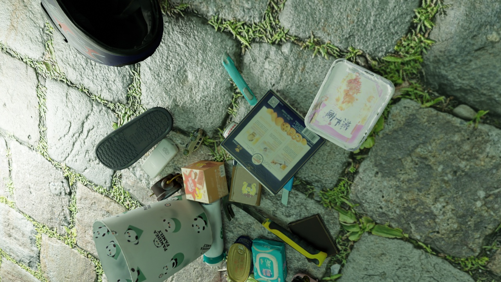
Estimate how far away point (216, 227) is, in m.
1.024
